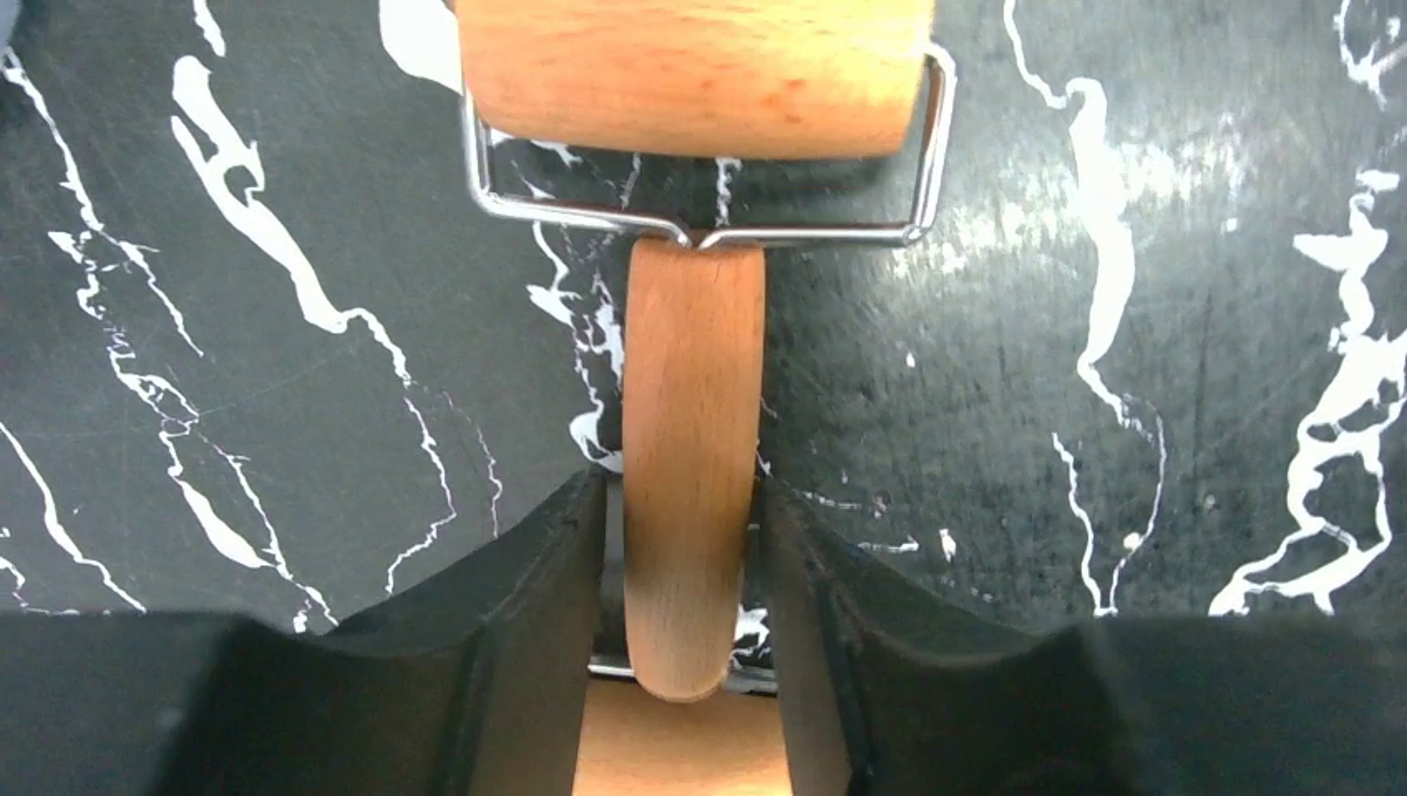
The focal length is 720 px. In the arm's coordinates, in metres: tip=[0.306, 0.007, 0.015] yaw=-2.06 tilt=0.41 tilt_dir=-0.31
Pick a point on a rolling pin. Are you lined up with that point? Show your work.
Rolling pin: at (705, 78)
Where the gripper would land: (679, 490)
Offset right in the image ≈ 0.006 m
Offset up in the image ≈ 0.079 m
Image right, in the arm's axes = (cos(yaw), sin(yaw)) = (cos(-2.06), sin(-2.06)) = (-0.470, -0.883)
Image up, in the arm's axes = (-sin(yaw), cos(yaw)) = (0.883, -0.470)
Move = offset right × image right + offset up × image up = 0.006 × (-0.470, -0.883) + 0.079 × (0.883, -0.470) = (0.067, -0.042) m
Goal = tip + move = (0.306, 0.007) + (0.067, -0.042) = (0.373, -0.035) m
Length of the move = √(0.067² + (-0.042)²) = 0.079 m
Lined up (within 0.02 m)? 0.079 ≥ 0.02, so no
